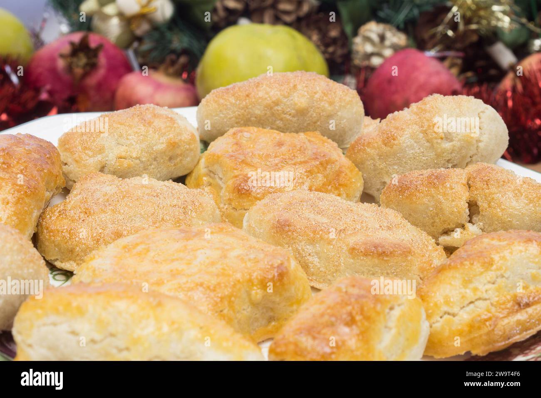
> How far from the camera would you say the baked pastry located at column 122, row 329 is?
about 31.3 cm
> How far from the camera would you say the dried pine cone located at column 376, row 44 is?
about 60.0 cm
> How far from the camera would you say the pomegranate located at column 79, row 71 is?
about 56.9 cm
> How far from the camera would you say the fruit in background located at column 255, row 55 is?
about 55.0 cm
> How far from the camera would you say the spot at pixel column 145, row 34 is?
about 60.6 cm
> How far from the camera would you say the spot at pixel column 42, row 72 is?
about 56.6 cm
